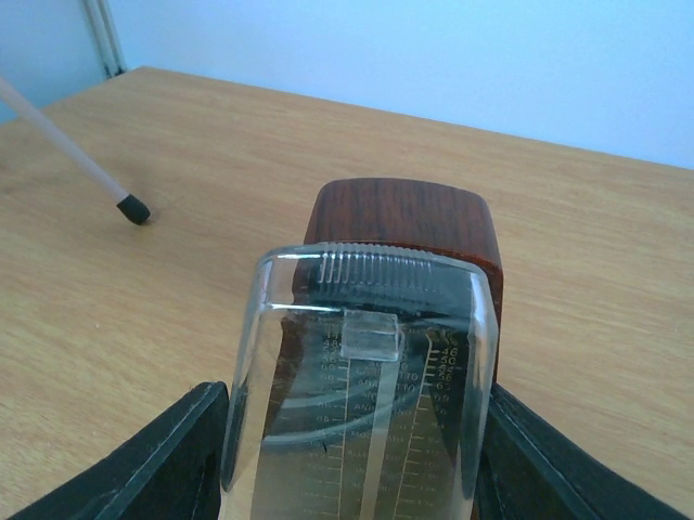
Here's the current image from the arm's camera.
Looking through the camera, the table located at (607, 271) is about 370 mm away.
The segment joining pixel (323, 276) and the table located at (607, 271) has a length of 379 mm.
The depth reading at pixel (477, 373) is 76 mm.
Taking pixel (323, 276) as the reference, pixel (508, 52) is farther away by 439 mm.
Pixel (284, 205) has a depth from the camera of 427 mm.
